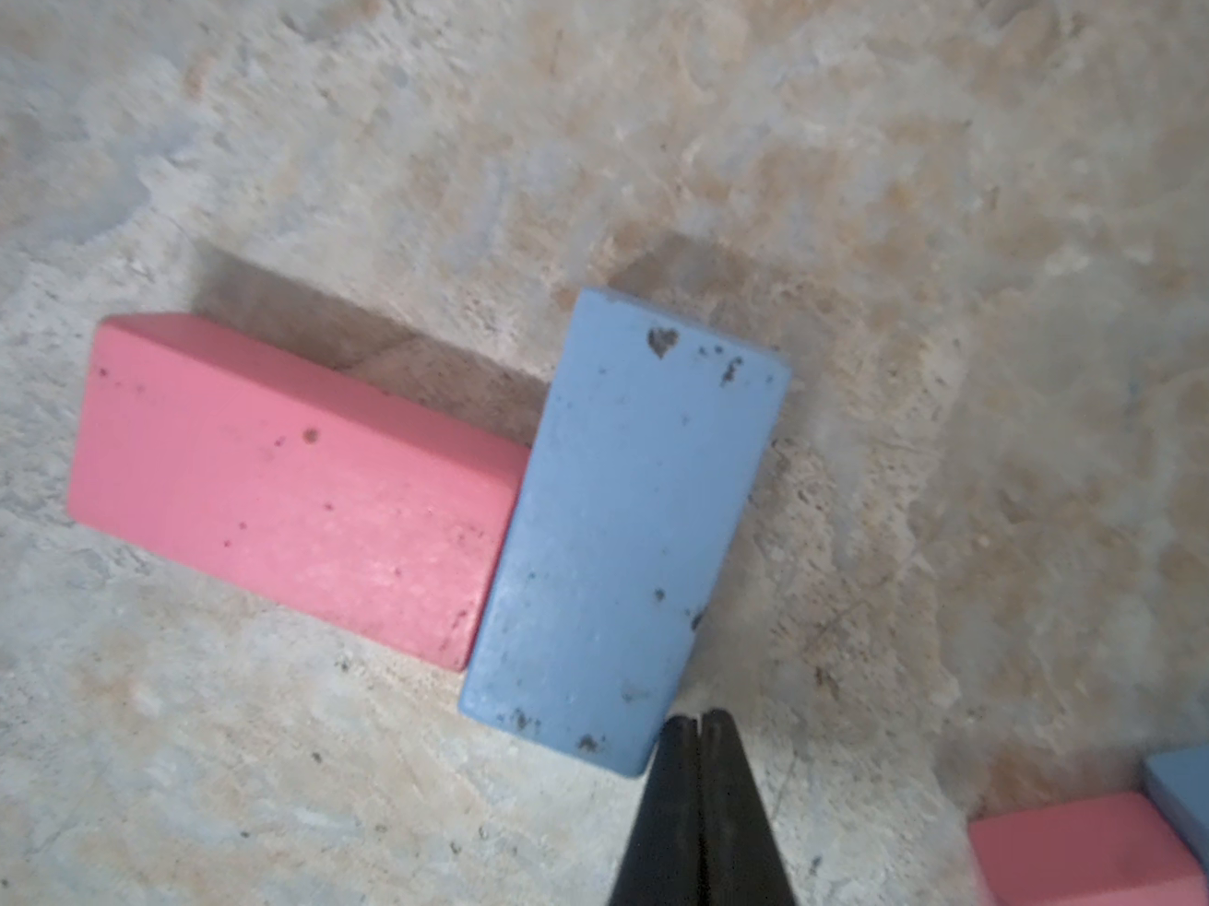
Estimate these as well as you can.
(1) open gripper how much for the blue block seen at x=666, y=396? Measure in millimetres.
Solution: 28 mm
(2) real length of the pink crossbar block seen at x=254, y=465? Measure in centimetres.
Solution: 6.0 cm
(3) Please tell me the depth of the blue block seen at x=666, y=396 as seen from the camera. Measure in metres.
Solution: 0.080 m
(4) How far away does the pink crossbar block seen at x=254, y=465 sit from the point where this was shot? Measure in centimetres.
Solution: 8.5 cm
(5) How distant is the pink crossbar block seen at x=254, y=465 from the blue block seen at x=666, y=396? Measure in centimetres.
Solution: 5.8 cm
